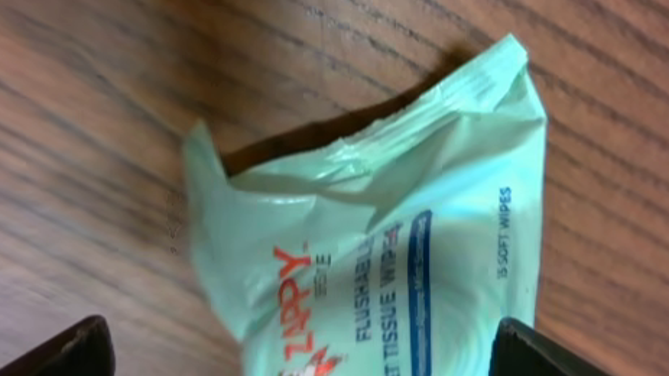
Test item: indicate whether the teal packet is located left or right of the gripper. Right
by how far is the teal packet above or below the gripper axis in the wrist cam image 0.6 centimetres up
